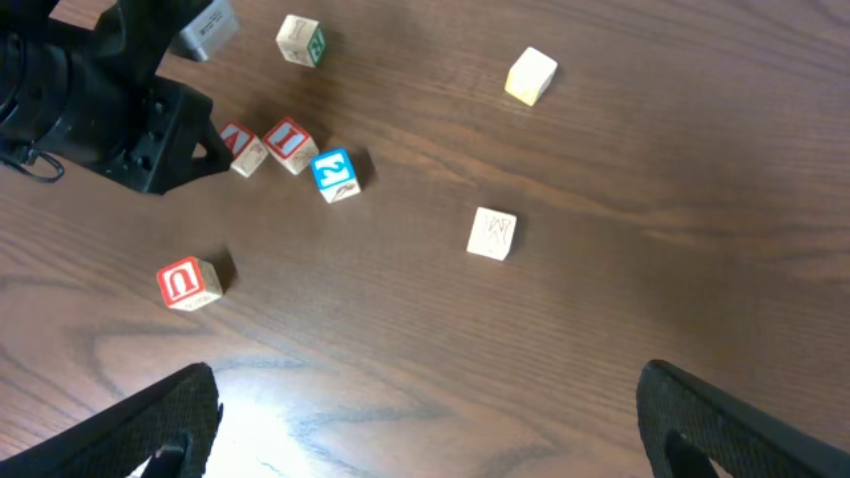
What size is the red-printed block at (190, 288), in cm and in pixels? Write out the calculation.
Real size ~ 3.9 cm
Opposite edges: (177, 261), (200, 307)
Apparent size = sqrt((200 - 177)**2 + (307 - 261)**2) = 51 px
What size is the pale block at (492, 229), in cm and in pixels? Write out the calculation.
Real size ~ 3.4 cm
Opposite edges: (486, 255), (497, 211)
Apparent size = sqrt((497 - 486)**2 + (255 - 211)**2) = 45 px
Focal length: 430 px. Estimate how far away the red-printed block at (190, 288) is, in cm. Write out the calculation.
Depth = focal length * real size / apparent size = 430 * 3.9 / 51 = 32.9 cm
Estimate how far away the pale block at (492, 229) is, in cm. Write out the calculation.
Depth = focal length * real size / apparent size = 430 * 3.4 / 45 = 32.5 cm
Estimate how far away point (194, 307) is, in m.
0.339
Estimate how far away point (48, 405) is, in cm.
33.0
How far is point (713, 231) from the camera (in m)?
0.350
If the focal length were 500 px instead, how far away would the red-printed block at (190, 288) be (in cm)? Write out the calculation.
Depth = focal length * real size / apparent size = 500 * 3.9 / 51 = 38.2 cm
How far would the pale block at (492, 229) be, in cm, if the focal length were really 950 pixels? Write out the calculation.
Depth = focal length * real size / apparent size = 950 * 3.4 / 45 = 71.8 cm
